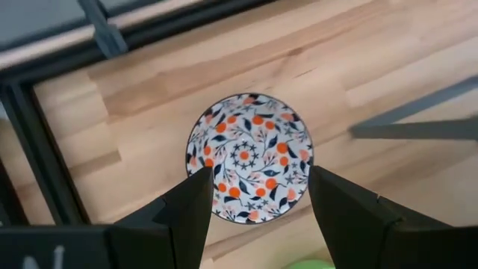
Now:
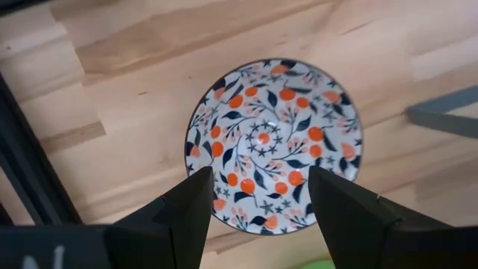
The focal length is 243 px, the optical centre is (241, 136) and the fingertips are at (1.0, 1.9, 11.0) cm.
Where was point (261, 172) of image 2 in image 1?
[244, 182]
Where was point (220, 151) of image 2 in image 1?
[211, 165]
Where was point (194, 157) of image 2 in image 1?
[192, 166]
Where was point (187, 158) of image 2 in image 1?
[187, 165]
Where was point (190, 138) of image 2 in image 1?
[189, 150]
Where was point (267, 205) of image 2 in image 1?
[250, 205]
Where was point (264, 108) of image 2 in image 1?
[242, 132]
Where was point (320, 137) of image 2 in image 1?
[285, 149]
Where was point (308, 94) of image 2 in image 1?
[272, 118]
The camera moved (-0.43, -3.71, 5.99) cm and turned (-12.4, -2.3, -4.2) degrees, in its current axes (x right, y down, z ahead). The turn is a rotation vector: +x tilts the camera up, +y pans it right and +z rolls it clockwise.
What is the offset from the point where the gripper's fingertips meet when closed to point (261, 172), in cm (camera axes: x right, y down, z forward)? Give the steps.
Match in image 1: (244, 182)
Lens distortion: small
With the camera's turn undone = (244, 182) rotated by (12.4, 2.3, 4.2) degrees = (252, 129)
Shift in y = 129 - 172 = -43 px
Pixels from centre = 129 - 136 = -7 px
Depth = (focal length × move down - pixels from centre × move ahead) / shift = (243 × (-3.71) - (-7) × 5.99) / (-43) = (-901.53 - (-41.93)) / (-43) = -859.6 / (-43) = 20.0 cm
Right of the camera = (x - centre x) × depth / focal length = (261 - 241) × 20.0 / 243 = 1.6 cm
Down from the camera = (y - centre y) × depth / focal length = (172 - 136) × 20.0 / 243 = 3.0 cm
From the fingertips = (right, down, depth) - fingertips = (1.6, 3.0, 20.0) - (1.0, 1.9, 11.0) = (0.6, 1.1, 9.0) cm
Between the fingers? no
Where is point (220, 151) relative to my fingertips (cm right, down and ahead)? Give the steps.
Match in image 1: (211, 165)
Lens distortion: small
With the camera's turn undone = (211, 165) rotated by (12.4, 2.3, 4.2) degrees = (221, 110)
Shift in y = 110 - 151 = -41 px
Pixels from centre = 110 - 136 = -26 px
Depth = (focal length × move down - pixels from centre × move ahead) / shift = (243 × (-3.71) - (-26) × 5.99) / (-41) = (-901.53 - (-155.74)) / (-41) = -745.79 / (-41) = 18.2 cm
Right of the camera = (x - centre x) × depth / focal length = (220 - 241) × 18.2 / 243 = -1.6 cm
Down from the camera = (y - centre y) × depth / focal length = (151 - 136) × 18.2 / 243 = 1.1 cm
From the fingertips = (right, down, depth) - fingertips = (-1.6, 1.1, 18.2) - (1.0, 1.9, 11.0) = (-2.6, -0.8, 7.2) cm
Between the fingers? no
